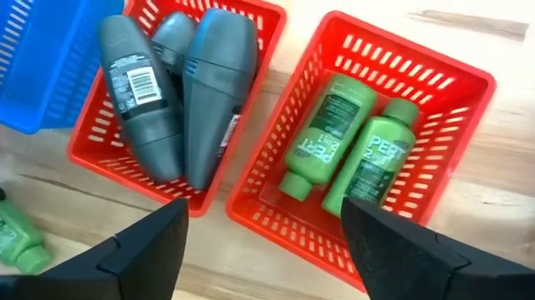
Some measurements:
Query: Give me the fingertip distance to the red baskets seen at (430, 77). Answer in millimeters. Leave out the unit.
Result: 172
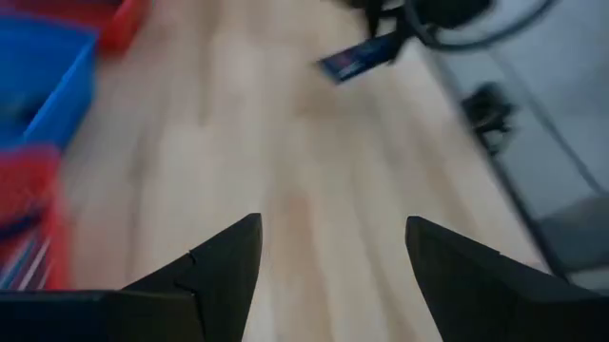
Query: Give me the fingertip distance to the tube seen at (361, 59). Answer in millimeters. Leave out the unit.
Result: 301
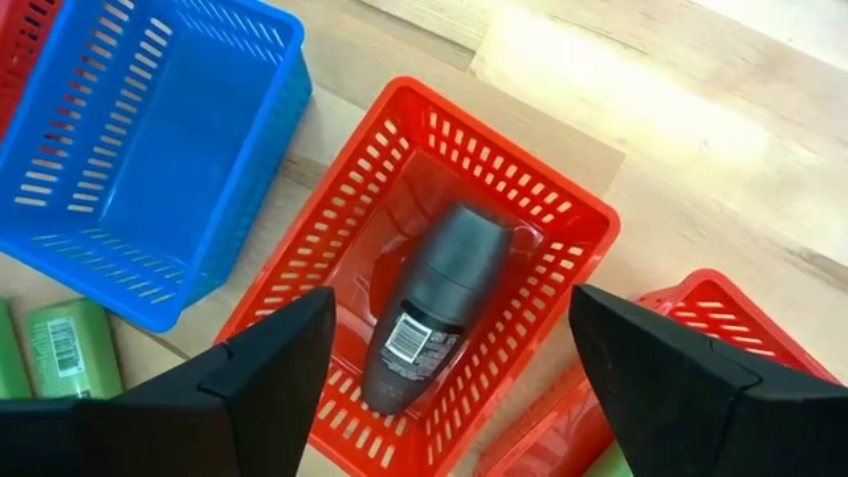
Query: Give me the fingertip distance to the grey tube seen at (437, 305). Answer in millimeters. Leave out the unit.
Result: 82
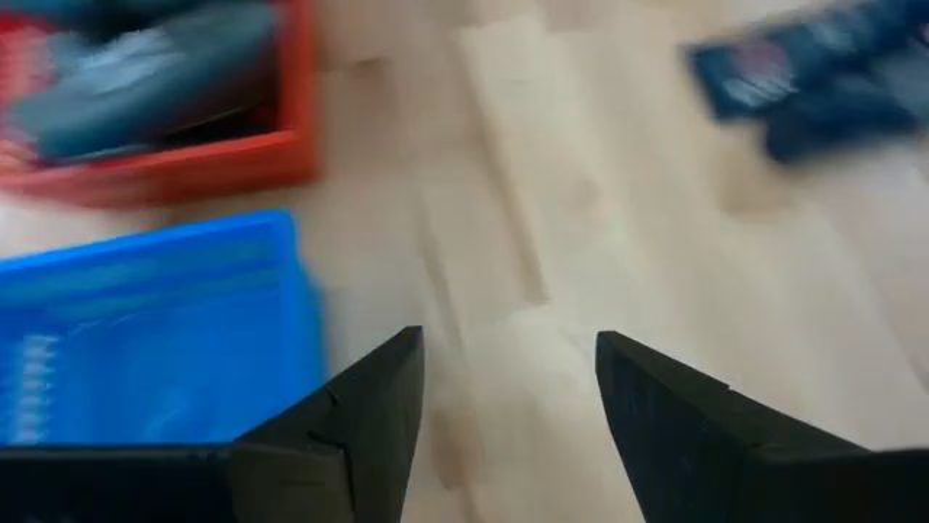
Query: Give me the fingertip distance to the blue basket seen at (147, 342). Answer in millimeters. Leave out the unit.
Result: 181
